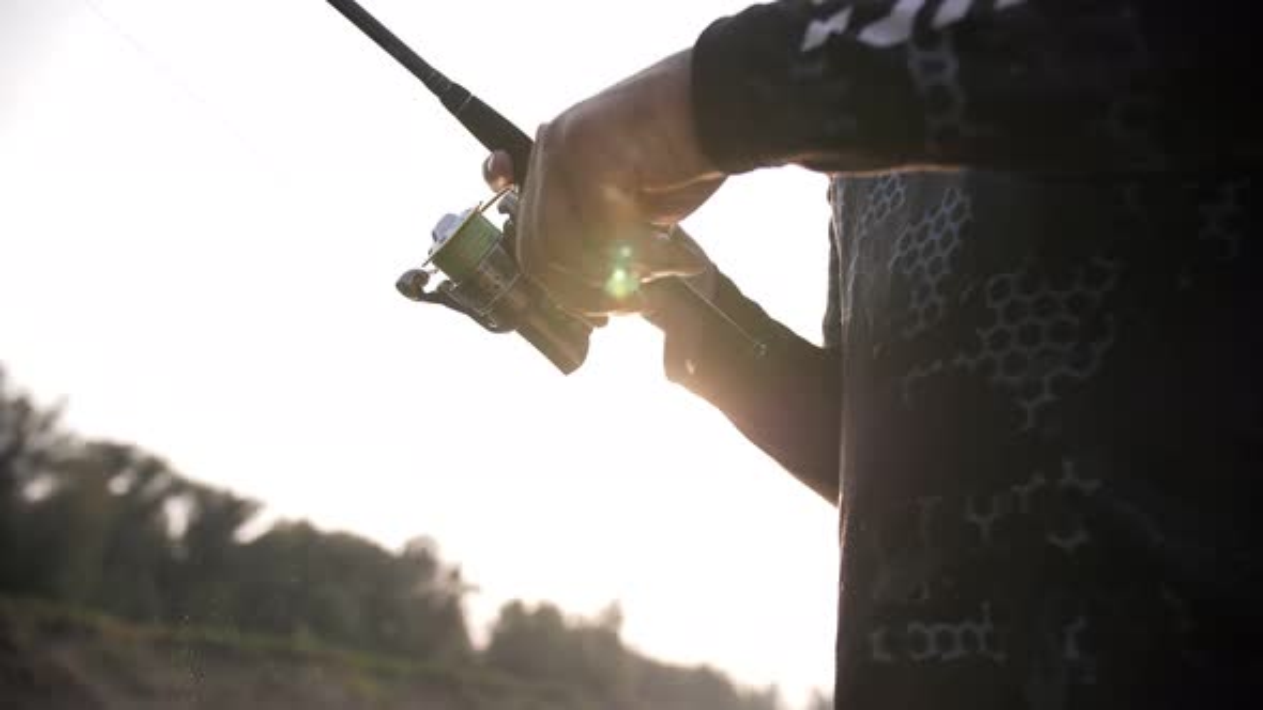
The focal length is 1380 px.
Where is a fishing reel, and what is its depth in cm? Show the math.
Pixel: (495, 285)
Endpoints: (433, 232), (585, 358)
Apparent size = sqrt((585 - 433)**2 + (358 - 232)**2) = 197 px
Real size ~ 8.5 cm
Distance = focal length * real size / apparent size = 1380 * 8.5 / 197 = 59.5 cm
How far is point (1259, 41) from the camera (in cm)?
31.4
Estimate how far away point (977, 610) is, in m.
0.391
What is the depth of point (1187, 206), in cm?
38.0
